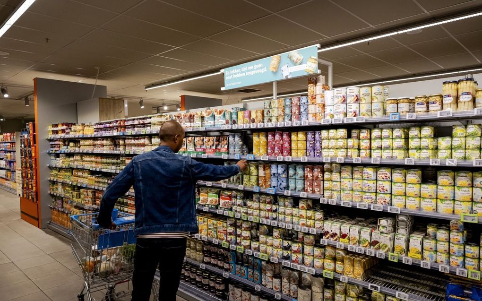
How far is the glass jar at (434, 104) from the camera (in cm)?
243.8
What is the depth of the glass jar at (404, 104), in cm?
258.4
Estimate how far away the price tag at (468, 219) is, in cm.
231.4
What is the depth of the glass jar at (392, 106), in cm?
264.3
